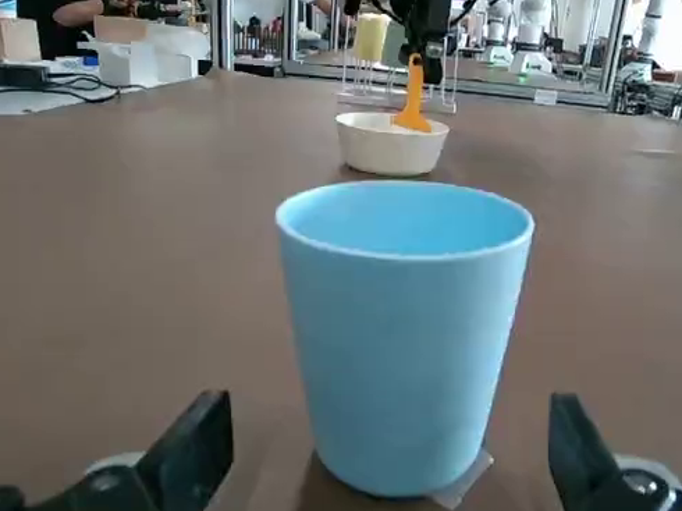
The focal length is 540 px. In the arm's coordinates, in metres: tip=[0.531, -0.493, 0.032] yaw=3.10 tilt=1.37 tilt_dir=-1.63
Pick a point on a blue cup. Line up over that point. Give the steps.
Blue cup: pixel (402, 334)
Where the gripper would land: (386, 491)
Gap right in the image ≈ 0.002 m
Gap up in the image ≈ -0.013 m, after correcting for the viewing angle (in raw pixels, the point is above the landing spot)
Image right, in the arm's axes = (cos(yaw), sin(yaw)) = (cos(3.10), sin(3.10)) = (-0.999, 0.042)
Image up, in the arm's axes = (-sin(yaw), cos(yaw)) = (-0.042, -0.999)
Move = gap right × image right + gap up × image up = 0.002 × (-0.999, 0.042) + (-0.013) × (-0.042, -0.999) = (-0.001, 0.013) m
Goal = tip + move = (0.531, -0.493) + (-0.001, 0.013) = (0.530, -0.480) m
Distance to move = √((-0.001)² + 0.013²) = 0.013 m
Lined up before moving (within 0.02 m)? 0.013 < 0.02, so yes
